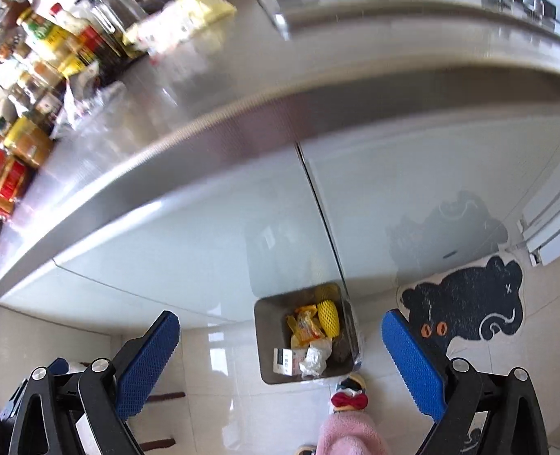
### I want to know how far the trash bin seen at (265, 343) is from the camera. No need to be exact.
~51 cm

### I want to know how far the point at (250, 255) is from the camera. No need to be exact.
~33 cm

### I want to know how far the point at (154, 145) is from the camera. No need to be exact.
~13 cm

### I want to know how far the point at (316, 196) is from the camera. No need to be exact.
~23 cm

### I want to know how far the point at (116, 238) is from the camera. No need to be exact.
~23 cm

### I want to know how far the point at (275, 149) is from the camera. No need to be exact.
~14 cm

